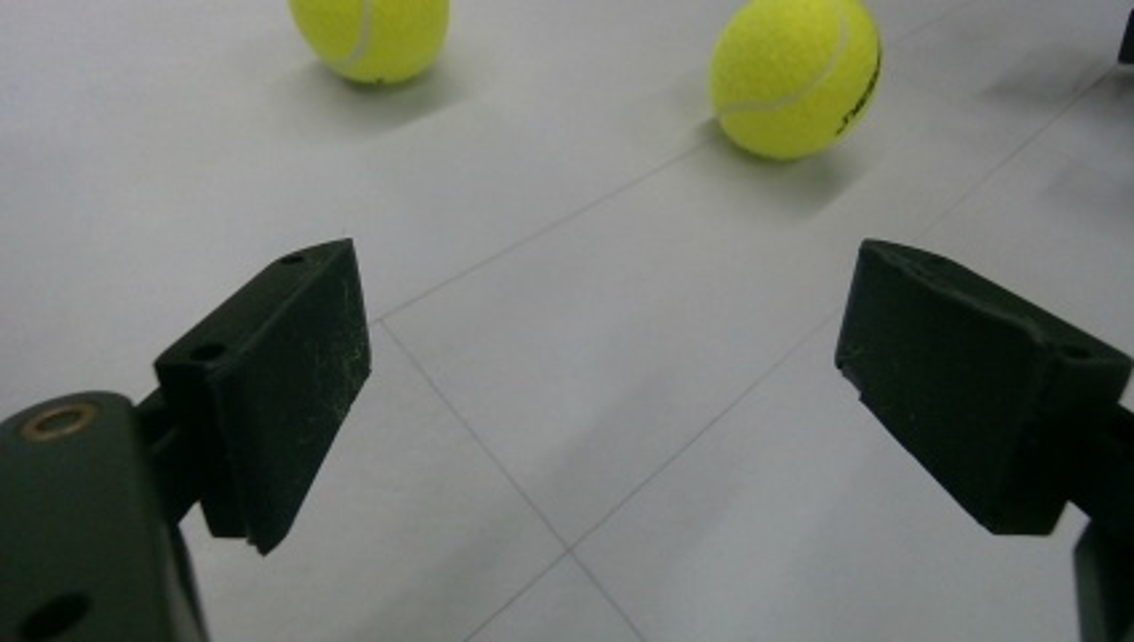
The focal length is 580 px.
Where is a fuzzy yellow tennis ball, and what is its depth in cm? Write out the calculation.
Position in the image: (798, 57)
Opposite edges: (712, 80), (875, 80)
Size in pixels = 875 − 712 = 163 px
Actual size ≈ 5.9 cm
Depth = focal length × actual size / size in pixels = 580 × 5.9 / 163 = 21.0 cm
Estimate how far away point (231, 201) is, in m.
0.200
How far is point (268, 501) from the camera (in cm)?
7.1
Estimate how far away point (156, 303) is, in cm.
16.8
